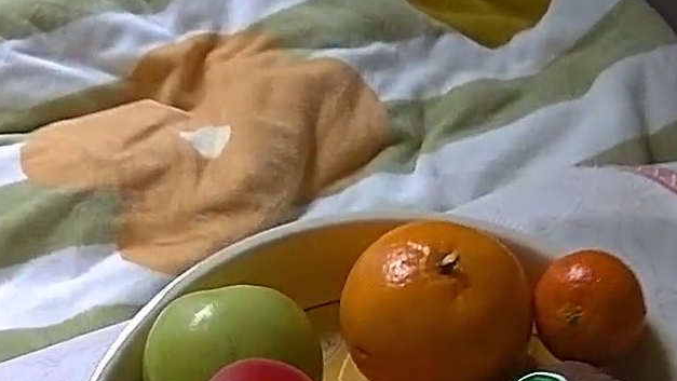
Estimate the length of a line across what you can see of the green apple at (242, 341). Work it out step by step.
Real span ≈ 5.2 cm
Opposite edges: (141, 360), (313, 328)
Span in the image = √((313 - 141)² + (360 - 328)²) = 175 px
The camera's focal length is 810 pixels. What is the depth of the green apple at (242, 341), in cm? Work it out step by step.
Distance from the camera = focal length · real span / span in the image = 810 · 5.2 / 175 = 24.1 cm
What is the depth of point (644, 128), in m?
0.563
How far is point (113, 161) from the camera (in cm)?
59.5
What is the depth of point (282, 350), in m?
0.232
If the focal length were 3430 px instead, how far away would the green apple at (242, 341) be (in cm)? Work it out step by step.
Distance from the camera = focal length · real span / span in the image = 3430 · 5.2 / 175 = 101.9 cm
